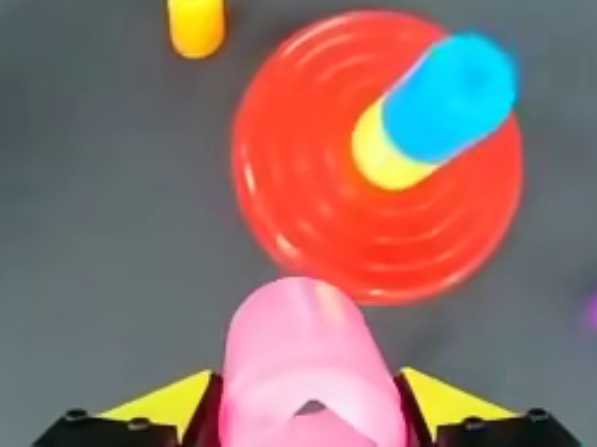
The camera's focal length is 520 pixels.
Would it be wrong to deny that the blue cylinder near x=455, y=98 is to the left of the pink cylinder near x=314, y=438, from the camera's perspective?
A: no
B: yes
=> A
Suppose the image is rotated 180 degrees. Which of the pink cylinder near x=314, y=438 or the blue cylinder near x=455, y=98 would end up nearer the top edge?
A: the pink cylinder
B: the blue cylinder
=> A
In an upside-down mirrored copy of this picture, flipped only top to bottom, which half holds the blue cylinder near x=455, y=98: left or right?
A: right
B: left
=> A
